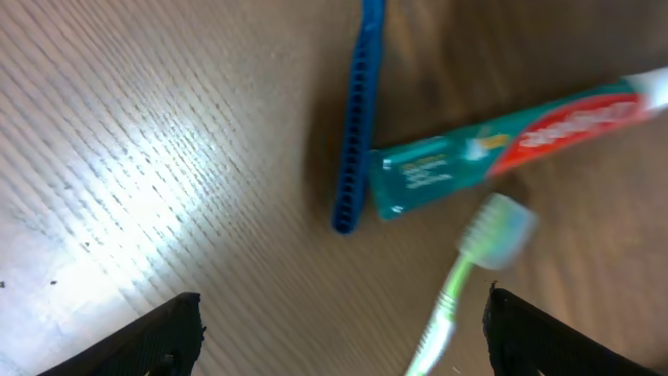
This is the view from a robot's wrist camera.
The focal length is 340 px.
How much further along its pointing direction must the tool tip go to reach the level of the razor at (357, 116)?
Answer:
The razor at (357, 116) is 7.9 centimeters ahead.
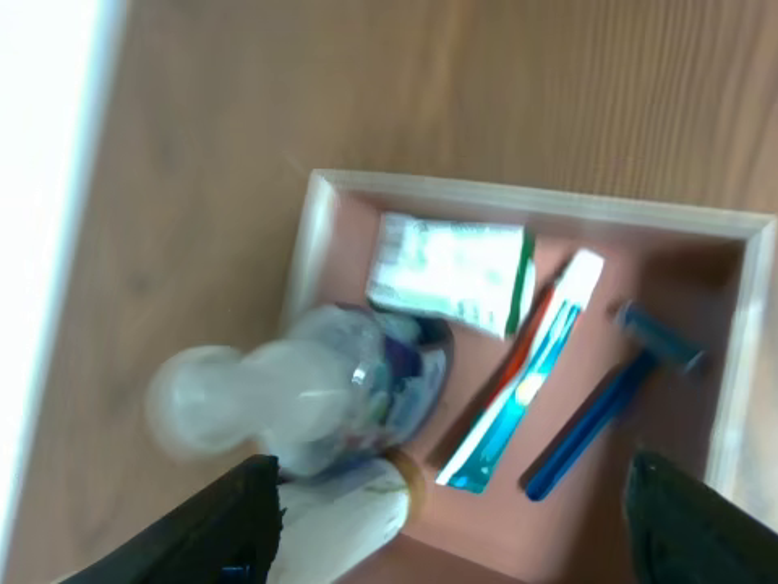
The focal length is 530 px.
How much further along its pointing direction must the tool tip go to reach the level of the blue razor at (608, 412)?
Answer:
The blue razor at (608, 412) is 15.2 centimeters ahead.
